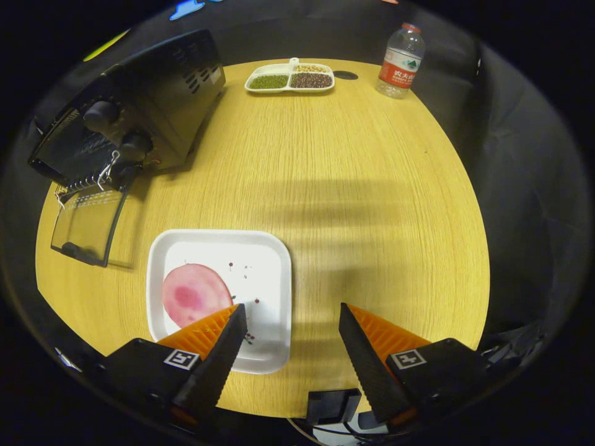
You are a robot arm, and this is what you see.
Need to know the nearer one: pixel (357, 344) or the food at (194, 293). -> Pixel (357, 344).
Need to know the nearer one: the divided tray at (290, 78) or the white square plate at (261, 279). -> The white square plate.
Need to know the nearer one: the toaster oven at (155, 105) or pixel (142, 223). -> The toaster oven at (155, 105).
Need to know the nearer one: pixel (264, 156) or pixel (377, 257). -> Pixel (377, 257).
